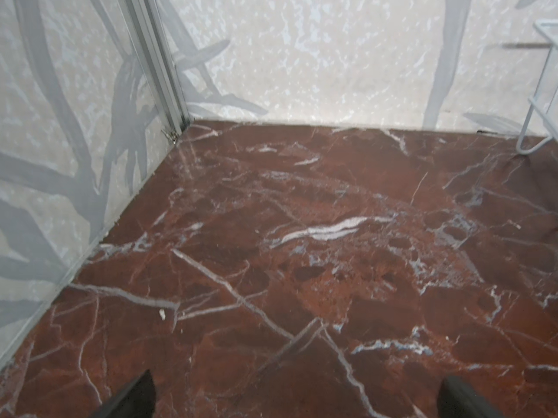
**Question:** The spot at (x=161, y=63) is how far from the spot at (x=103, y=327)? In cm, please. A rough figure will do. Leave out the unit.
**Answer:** 34

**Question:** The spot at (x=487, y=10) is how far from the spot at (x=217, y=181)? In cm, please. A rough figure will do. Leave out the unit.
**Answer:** 36

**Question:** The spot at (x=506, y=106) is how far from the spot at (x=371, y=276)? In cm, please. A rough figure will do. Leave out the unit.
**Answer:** 33

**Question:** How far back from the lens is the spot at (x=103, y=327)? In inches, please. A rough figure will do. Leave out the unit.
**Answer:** 9

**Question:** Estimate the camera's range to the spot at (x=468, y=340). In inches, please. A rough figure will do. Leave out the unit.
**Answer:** 8

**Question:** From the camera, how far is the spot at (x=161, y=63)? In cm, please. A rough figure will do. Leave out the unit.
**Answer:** 43

